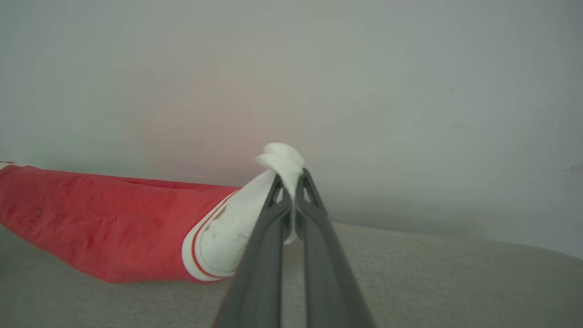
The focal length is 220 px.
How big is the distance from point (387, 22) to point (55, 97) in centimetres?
57.3

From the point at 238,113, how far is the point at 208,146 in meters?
0.10

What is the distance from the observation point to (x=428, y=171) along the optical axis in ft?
1.18

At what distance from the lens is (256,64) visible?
0.30m

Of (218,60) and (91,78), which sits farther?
(91,78)

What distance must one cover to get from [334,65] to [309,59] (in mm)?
33

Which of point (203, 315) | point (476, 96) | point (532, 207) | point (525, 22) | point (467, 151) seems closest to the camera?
point (203, 315)

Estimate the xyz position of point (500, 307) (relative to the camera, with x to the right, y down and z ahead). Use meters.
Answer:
(0.205, 0.144, 0.203)

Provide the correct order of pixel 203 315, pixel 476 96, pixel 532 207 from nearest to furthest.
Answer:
pixel 203 315, pixel 476 96, pixel 532 207

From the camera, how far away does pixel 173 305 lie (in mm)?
205

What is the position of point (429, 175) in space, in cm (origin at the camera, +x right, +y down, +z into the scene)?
(23.1, 2.5, 36.3)

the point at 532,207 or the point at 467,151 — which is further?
the point at 532,207

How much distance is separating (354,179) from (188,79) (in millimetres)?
315

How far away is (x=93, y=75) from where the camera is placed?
355 millimetres

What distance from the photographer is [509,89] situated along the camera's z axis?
0.27 m

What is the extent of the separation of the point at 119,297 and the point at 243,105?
0.27 metres

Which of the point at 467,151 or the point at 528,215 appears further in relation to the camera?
the point at 528,215

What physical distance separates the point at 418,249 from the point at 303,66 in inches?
10.58

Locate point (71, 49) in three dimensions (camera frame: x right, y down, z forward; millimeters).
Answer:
(-345, -174, 332)

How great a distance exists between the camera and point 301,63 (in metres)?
0.29

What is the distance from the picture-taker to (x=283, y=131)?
359 millimetres

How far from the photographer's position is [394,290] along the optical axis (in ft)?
0.71

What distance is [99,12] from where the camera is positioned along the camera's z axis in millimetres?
291
